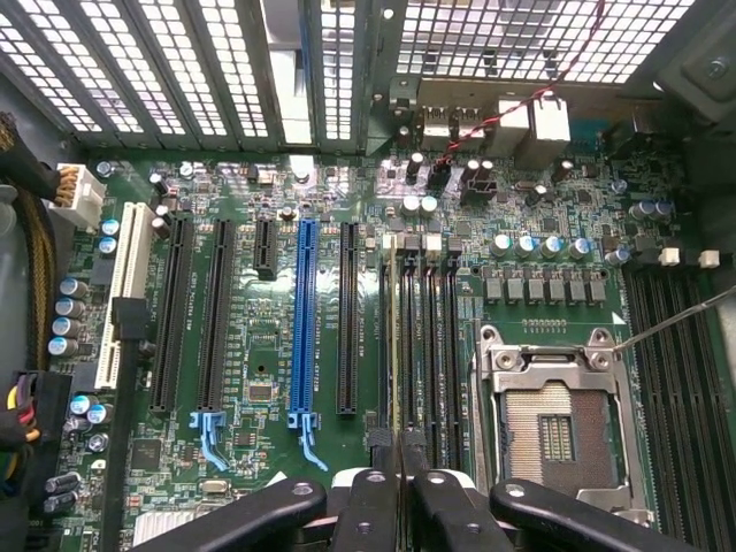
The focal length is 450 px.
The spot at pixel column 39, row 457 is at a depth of 0.179 m.
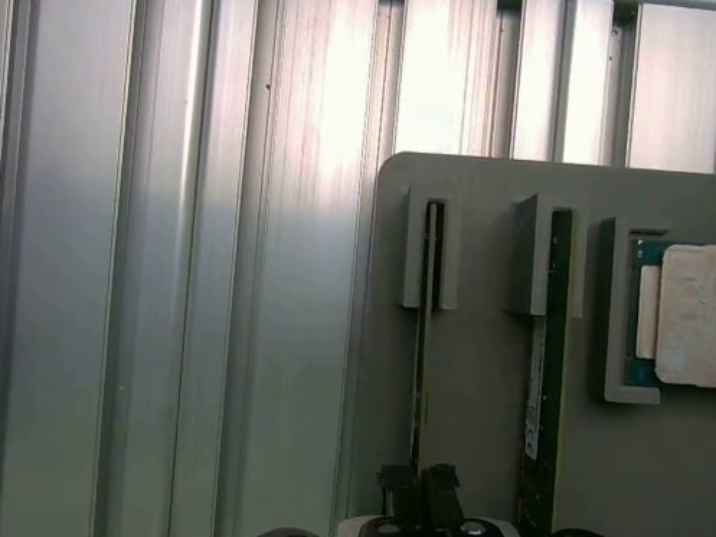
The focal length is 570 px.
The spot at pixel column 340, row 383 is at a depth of 0.186 m.
